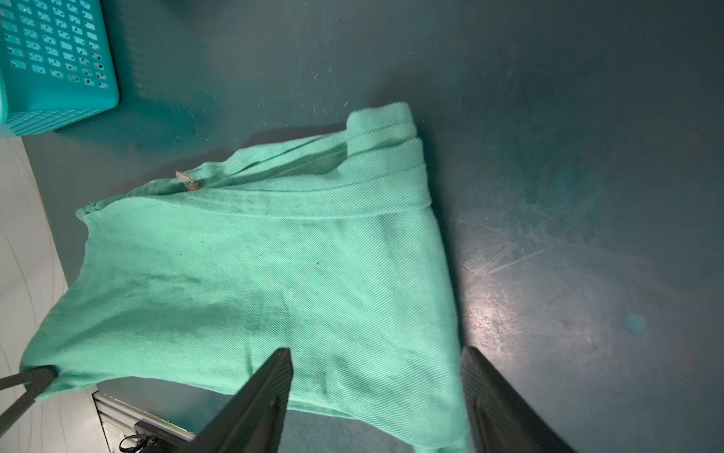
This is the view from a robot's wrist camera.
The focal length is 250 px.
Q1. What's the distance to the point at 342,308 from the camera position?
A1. It's 20.8 cm away.

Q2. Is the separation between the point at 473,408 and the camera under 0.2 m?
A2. yes

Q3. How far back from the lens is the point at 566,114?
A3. It's 14.8 cm away.

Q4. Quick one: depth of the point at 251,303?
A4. It's roughly 25.5 cm from the lens.

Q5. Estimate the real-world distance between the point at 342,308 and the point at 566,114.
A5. Looks like 19.4 cm.

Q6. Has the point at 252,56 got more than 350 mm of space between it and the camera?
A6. no

